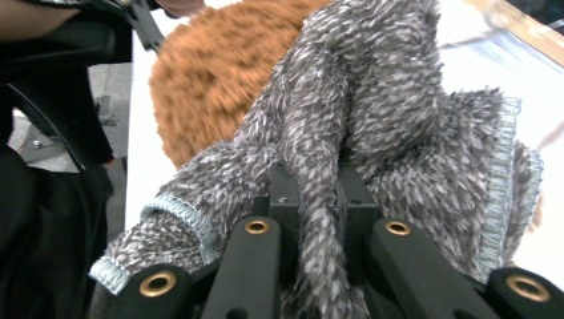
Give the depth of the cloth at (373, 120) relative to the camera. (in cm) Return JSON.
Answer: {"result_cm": 9.3}
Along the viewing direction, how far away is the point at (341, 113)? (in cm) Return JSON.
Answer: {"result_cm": 9.3}
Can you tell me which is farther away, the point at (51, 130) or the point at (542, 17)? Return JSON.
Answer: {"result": "point at (51, 130)"}
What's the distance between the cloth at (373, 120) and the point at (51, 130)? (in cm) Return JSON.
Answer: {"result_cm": 158.2}
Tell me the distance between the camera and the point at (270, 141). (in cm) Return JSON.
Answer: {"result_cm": 10.8}
